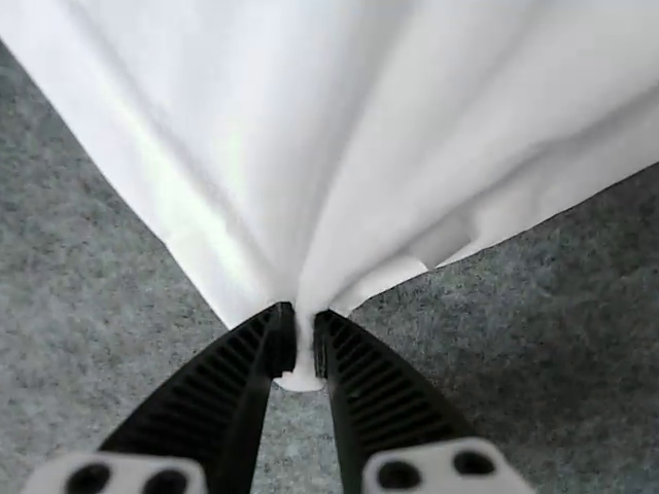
From the camera's point of view, how much farther is the spot at 44,130 than the spot at 96,473? Measure in inches. Roughly is fine.
Answer: 2
Tell me the distance from the viewpoint to the spot at 551,190. Measure in inches. Roughly is fine.
Answer: 5
Please report the distance between the lens and the spot at 478,121. Measure in inches. Roughly is fine.
Answer: 5
Depth check: is the spot at 494,421 in front of the spot at 595,43 from the camera's point of view? Reply YES or NO.
Answer: NO
